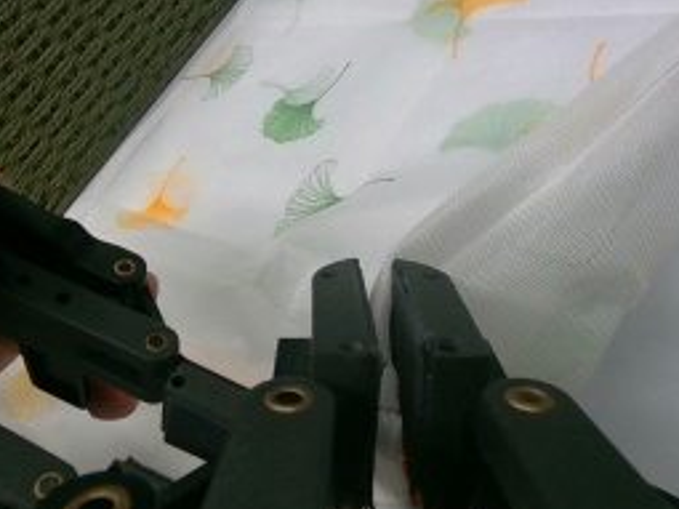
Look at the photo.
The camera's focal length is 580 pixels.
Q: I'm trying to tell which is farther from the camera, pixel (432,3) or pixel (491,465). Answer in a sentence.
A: For pixel (432,3) versus pixel (491,465), the deeper object is pixel (432,3).
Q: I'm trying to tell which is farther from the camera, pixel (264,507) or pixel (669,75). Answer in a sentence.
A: For pixel (264,507) versus pixel (669,75), the deeper object is pixel (669,75).
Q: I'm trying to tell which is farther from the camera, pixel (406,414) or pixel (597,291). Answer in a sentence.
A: For pixel (406,414) versus pixel (597,291), the deeper object is pixel (597,291).
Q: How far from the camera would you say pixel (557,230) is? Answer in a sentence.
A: Pixel (557,230) is at a depth of 5.3 inches.
